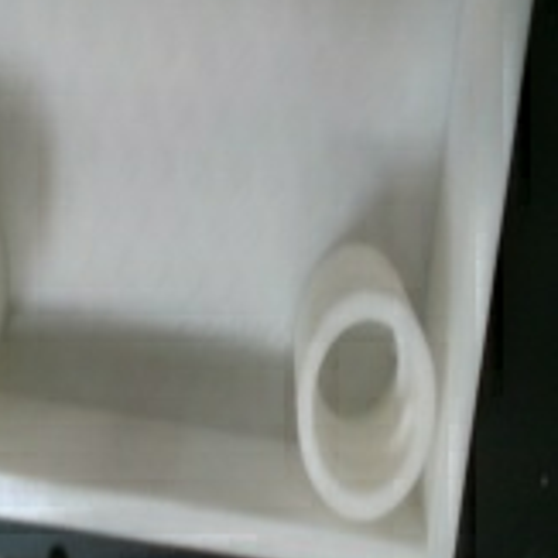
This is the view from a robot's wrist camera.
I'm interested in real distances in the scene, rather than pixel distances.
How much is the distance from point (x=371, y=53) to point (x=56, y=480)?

approx. 3.9 in

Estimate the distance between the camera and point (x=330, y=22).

approx. 5.5 in

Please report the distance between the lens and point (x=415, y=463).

approx. 5.1 in

